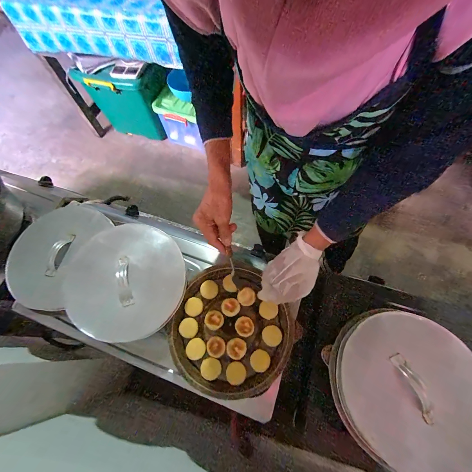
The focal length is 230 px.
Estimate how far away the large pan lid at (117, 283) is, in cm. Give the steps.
Opposite edges: (62, 284), (185, 283)
Actual size ≈ 27.2 cm
Size in the image = √((185 − 62)² + (284 − 283)²) = 123 px
Distance from the camera = focal length × actual size / size in the image = 230 × 27.2 / 123 = 50.9 cm
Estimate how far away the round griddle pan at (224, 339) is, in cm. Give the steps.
Opposite edges: (236, 262), (236, 400)
Actual size ≈ 30.0 cm
Size in the image = 400 − 262 = 138 px
Distance from the camera = focal length × actual size / size in the image = 230 × 30.0 / 138 = 50.0 cm
